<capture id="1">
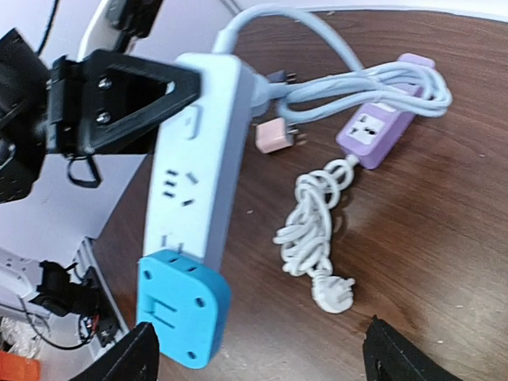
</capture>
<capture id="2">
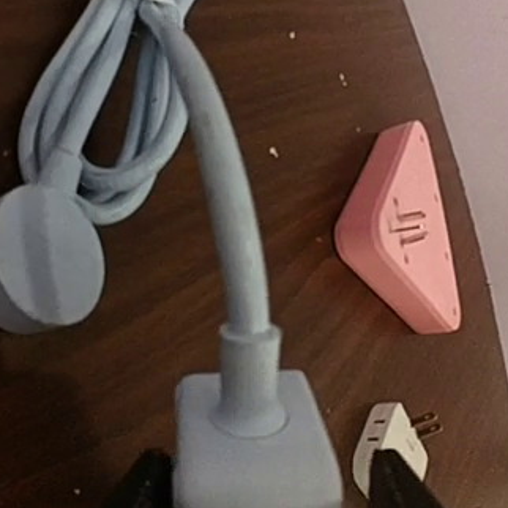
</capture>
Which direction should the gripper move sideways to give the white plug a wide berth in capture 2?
Left.

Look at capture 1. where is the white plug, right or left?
Right.

